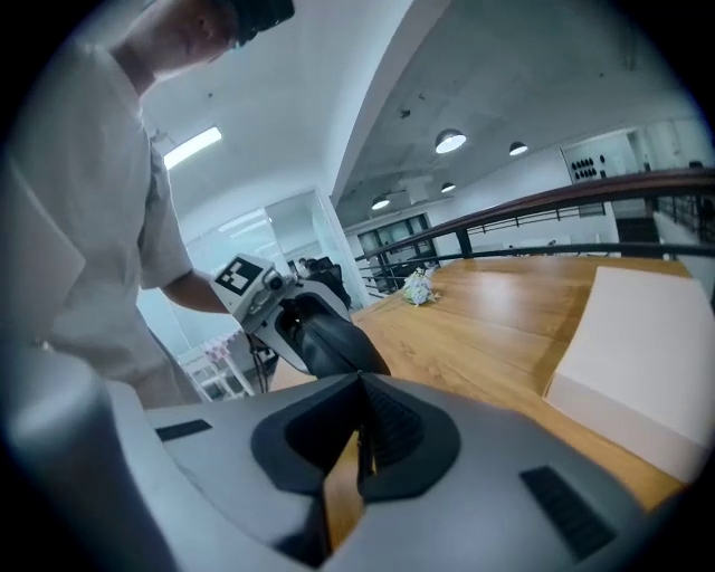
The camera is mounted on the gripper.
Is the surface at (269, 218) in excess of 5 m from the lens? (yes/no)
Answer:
No.
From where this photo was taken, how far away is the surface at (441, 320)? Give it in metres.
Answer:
Around 0.40 m.
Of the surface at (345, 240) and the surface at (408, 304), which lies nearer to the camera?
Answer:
The surface at (408, 304).
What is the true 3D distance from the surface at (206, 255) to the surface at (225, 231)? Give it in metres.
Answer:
Around 0.49 m.
